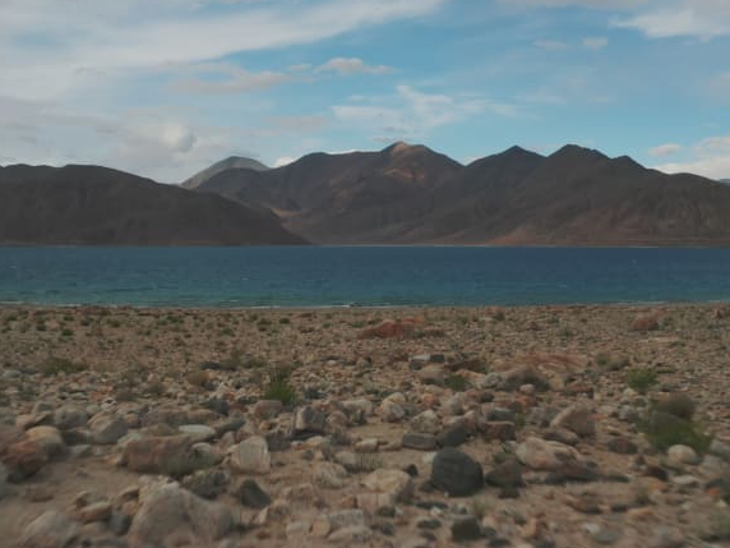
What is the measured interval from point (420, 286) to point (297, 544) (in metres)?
55.2

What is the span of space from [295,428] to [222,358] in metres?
8.96

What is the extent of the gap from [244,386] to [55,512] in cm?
660

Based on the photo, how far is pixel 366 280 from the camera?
7019cm

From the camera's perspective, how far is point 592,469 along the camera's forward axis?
646 centimetres

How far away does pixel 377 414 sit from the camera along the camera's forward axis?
8353mm

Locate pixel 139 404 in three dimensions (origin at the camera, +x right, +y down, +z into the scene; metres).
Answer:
(-3.07, 1.78, 8.98)

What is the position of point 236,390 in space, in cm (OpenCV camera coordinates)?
(-205, 186, 1055)

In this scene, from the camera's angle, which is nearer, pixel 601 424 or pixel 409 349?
pixel 601 424

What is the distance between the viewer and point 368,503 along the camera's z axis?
5345mm

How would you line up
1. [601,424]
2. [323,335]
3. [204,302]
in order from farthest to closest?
[204,302] → [323,335] → [601,424]

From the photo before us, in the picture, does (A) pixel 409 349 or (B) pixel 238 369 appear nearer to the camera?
(B) pixel 238 369

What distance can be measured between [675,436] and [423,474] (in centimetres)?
298

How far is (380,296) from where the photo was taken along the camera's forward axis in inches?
1917

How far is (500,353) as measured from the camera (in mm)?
16663

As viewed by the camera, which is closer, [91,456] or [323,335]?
[91,456]

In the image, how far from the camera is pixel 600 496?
580cm

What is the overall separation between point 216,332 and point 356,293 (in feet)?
99.8

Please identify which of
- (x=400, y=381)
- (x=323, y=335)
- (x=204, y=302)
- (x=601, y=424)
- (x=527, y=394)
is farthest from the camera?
(x=204, y=302)

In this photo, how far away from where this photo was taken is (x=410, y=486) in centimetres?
563

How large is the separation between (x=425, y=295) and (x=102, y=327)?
29884mm

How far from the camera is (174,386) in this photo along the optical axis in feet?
36.4

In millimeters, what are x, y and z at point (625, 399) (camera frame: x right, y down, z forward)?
(3913, 1878, 9907)
